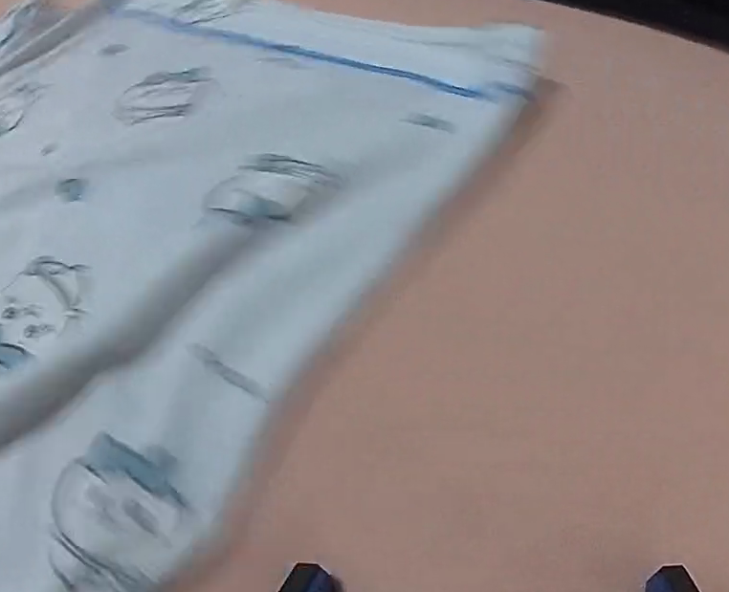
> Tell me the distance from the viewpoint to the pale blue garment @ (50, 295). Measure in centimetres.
15.6 centimetres
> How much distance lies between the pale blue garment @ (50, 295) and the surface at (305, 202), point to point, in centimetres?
7.9 centimetres
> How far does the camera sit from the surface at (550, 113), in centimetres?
19.0 centimetres
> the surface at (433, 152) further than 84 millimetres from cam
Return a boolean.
true
